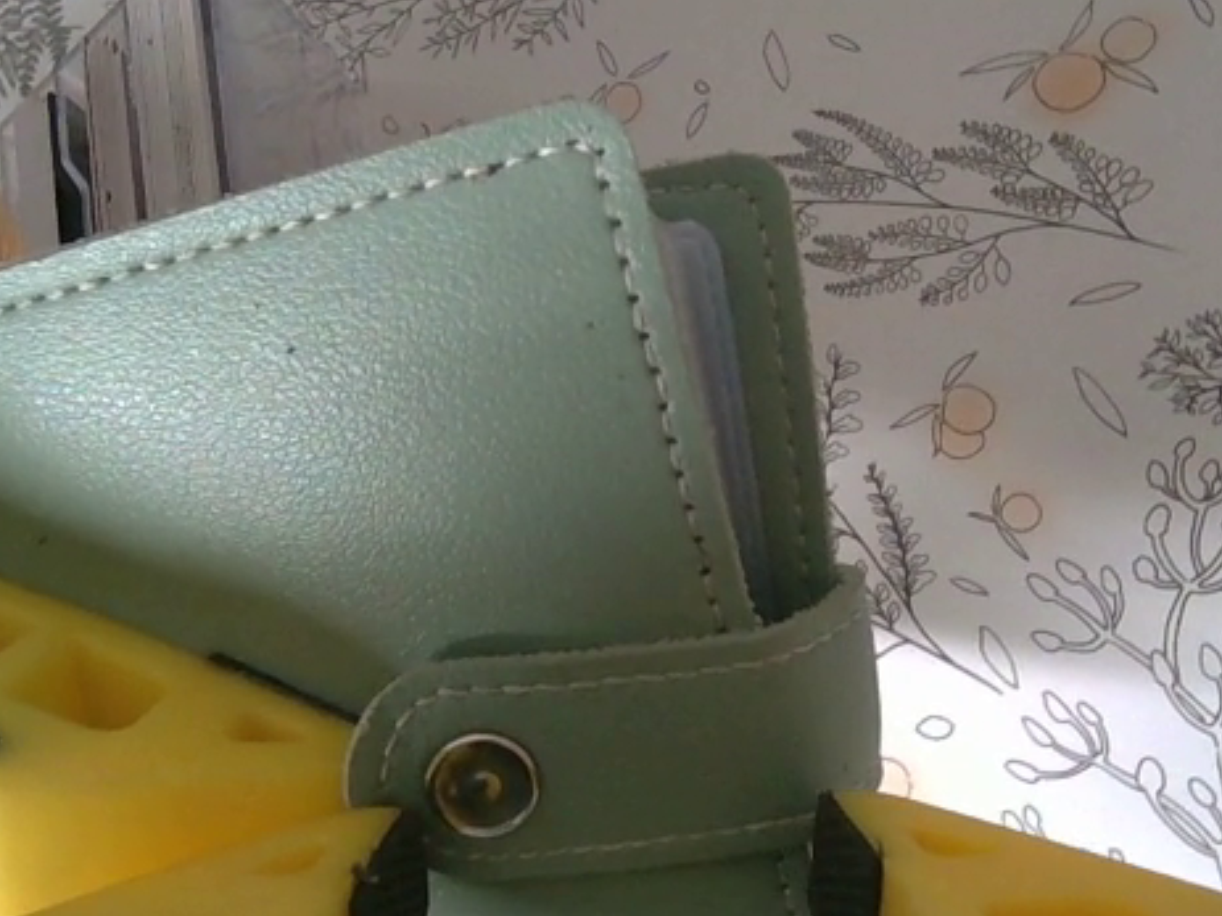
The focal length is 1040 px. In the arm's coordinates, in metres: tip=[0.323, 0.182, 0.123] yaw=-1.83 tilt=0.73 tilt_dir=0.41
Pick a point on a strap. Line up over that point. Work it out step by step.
Strap: pixel (647, 743)
Where the gripper would land: (614, 843)
Gap right in the picture ≈ 0.007 m
Gap up in the picture ≈ 0.010 m
Picture right, in the arm's axes = (cos(yaw), sin(yaw)) = (cos(-1.83), sin(-1.83)) = (-0.256, -0.967)
Picture up, in the arm's axes = (-sin(yaw), cos(yaw)) = (0.967, -0.256)
Move = gap right × picture right + gap up × picture up = 0.007 × (-0.256, -0.967) + 0.010 × (0.967, -0.256) = (0.008, -0.009) m
New position = tip + move = (0.323, 0.182) + (0.008, -0.009) = (0.331, 0.173) m
Distance to move = √(0.008² + (-0.009)²) = 0.012 m
Lined up before the move (within 0.02 m)? 0.012 < 0.02, so yes
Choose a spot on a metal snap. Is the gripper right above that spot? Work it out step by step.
Metal snap: pixel (484, 790)
Where the gripper would land: (614, 843)
Gap right in the picture ≈ -0.006 m
Gap up in the picture ≈ 0.007 m
Picture right, in the arm's axes = (cos(yaw), sin(yaw)) = (cos(-1.83), sin(-1.83)) = (-0.256, -0.967)
Picture up, in the arm's axes = (-sin(yaw), cos(yaw)) = (0.967, -0.256)
Move = gap right × picture right + gap up × picture up = -0.006 × (-0.256, -0.967) + 0.007 × (0.967, -0.256) = (0.008, 0.004) m
New position = tip + move = (0.323, 0.182) + (0.008, 0.004) = (0.331, 0.186) m
Distance to move = √(0.008² + 0.004²) = 0.009 m
Lined up (within 0.02 m)? 0.009 < 0.02, so yes
